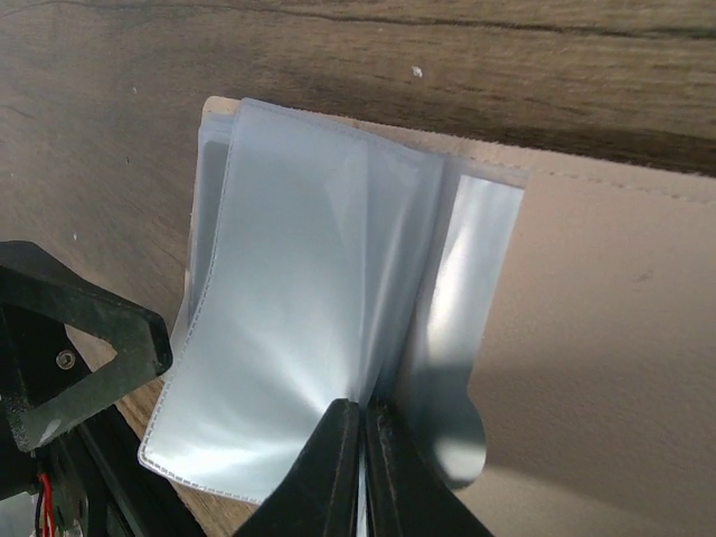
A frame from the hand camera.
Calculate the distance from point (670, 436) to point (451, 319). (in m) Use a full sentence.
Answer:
A string stretched from point (670, 436) to point (451, 319) would measure 0.037 m.
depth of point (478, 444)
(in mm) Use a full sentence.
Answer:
Point (478, 444) has a depth from the camera of 81 mm.
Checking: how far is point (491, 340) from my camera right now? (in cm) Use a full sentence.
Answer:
Measured from the camera, point (491, 340) is 8.0 cm away.
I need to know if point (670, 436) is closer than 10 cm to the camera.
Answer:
yes
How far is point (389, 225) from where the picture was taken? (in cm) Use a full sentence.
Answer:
The camera sees point (389, 225) at a depth of 8.7 cm.
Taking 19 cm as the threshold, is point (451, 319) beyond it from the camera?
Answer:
no
